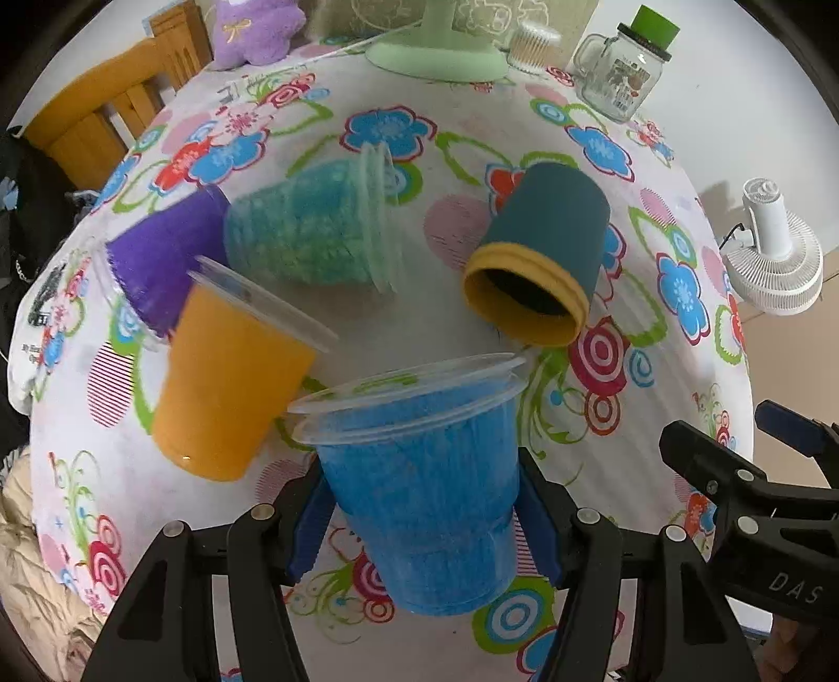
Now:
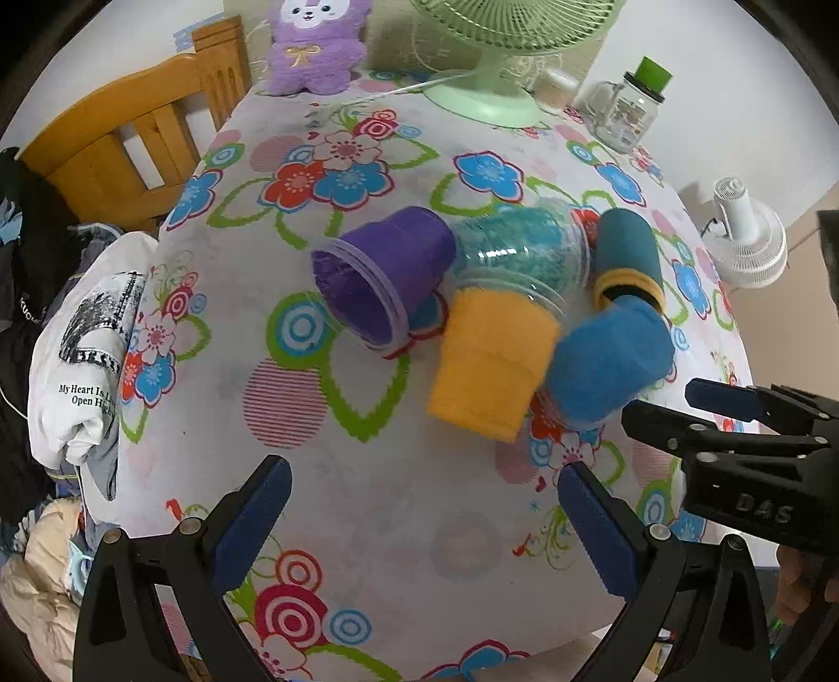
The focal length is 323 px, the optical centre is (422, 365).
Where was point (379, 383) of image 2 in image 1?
hidden
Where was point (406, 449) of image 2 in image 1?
hidden
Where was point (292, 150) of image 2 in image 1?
[198, 128]
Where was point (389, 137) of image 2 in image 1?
[291, 102]
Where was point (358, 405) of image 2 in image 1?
[149, 397]
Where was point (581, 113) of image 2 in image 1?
[572, 76]
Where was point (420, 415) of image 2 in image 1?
hidden
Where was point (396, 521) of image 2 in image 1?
[165, 519]
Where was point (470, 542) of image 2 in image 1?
hidden
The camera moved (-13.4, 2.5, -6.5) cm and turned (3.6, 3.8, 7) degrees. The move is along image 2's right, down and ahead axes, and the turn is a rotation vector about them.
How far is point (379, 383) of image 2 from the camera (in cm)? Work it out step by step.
Match in image 1: hidden, so can't triangulate
Estimated depth ≈ 20.3 cm
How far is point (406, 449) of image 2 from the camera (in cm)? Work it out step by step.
Match in image 1: hidden, so can't triangulate
Estimated depth ≈ 19.3 cm
